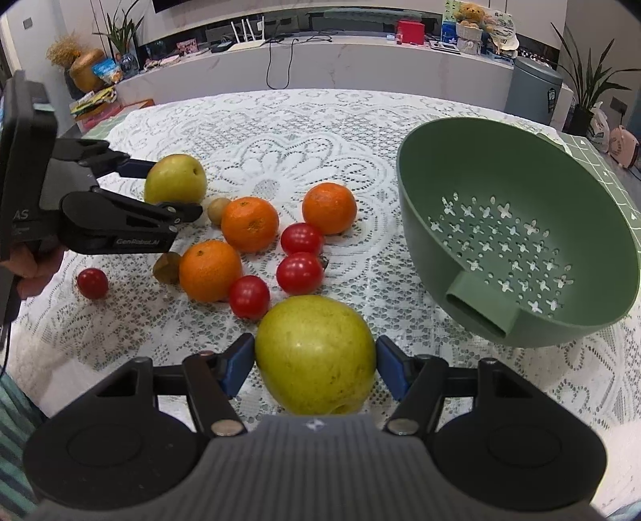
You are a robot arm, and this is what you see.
Question: Seen from the camera, which is farther off, the spot at pixel x=253, y=226 or the spot at pixel x=83, y=219? Use a full sentence.
Answer: Between the spot at pixel x=253, y=226 and the spot at pixel x=83, y=219, the object deeper in the scene is the spot at pixel x=253, y=226.

Question: Seen from the camera, which is farther off, the spot at pixel x=451, y=355 or the spot at pixel x=110, y=120? Use a full sentence.
Answer: Between the spot at pixel x=451, y=355 and the spot at pixel x=110, y=120, the object deeper in the scene is the spot at pixel x=110, y=120.

Question: How far does the camera sit from the spot at pixel x=498, y=357? Report lengths in centimetres. Use a full sentence.
Answer: The camera depth at the spot at pixel x=498, y=357 is 17.4 cm.

Question: Depth of the spot at pixel x=180, y=352 from the viewer? Report lengths in centimetres. Use a full sentence.
Answer: Seen from the camera, the spot at pixel x=180, y=352 lies at a depth of 19.6 cm.

Question: Tell me the distance from the viewpoint to the spot at pixel x=320, y=266. Report lengths in centimetres. Use a full sentence.
Answer: Looking through the camera, the spot at pixel x=320, y=266 is about 20.7 cm away.

